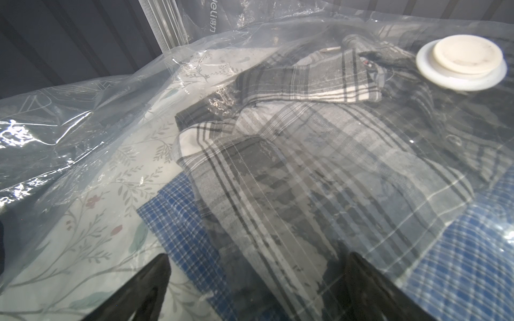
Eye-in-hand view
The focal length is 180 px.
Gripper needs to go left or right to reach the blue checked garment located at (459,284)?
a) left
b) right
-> b
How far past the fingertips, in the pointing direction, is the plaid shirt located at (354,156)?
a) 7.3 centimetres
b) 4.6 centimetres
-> b
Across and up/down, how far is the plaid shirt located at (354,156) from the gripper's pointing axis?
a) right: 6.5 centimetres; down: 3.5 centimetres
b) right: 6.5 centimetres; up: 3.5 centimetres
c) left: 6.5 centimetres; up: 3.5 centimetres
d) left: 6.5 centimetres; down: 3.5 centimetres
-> b
